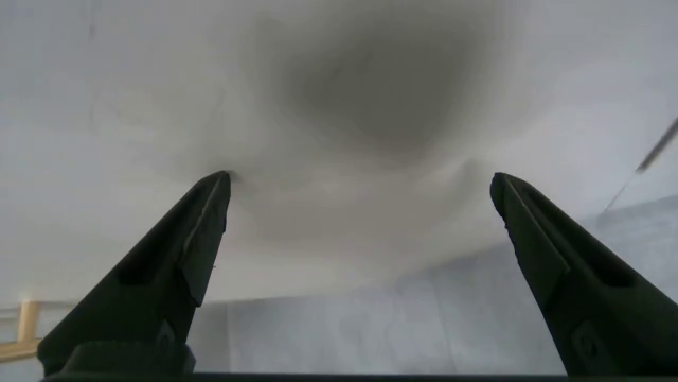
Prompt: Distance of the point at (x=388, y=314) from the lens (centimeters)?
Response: I'd estimate 67.5 cm.

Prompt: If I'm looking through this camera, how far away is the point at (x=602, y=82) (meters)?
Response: The point at (x=602, y=82) sits about 0.140 m away.

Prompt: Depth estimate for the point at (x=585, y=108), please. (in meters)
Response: 0.157 m, roughly.

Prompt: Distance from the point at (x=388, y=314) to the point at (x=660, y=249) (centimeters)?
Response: Looks like 43.2 cm.

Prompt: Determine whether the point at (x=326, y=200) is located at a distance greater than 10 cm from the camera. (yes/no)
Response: yes

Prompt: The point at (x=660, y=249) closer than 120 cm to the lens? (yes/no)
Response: yes

